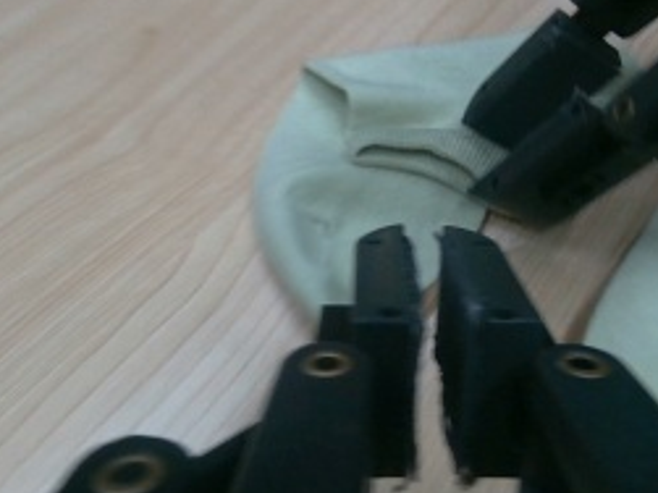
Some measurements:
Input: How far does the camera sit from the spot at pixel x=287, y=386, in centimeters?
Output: around 6.8 cm
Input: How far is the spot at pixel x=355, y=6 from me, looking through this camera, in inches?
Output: around 9.3 in
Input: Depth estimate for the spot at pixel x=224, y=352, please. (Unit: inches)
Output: around 6.2 in
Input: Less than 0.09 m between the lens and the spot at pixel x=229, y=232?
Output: nope
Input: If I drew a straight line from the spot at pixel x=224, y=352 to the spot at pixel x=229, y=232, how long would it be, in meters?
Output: around 0.040 m
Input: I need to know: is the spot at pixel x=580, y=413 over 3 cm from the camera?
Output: yep
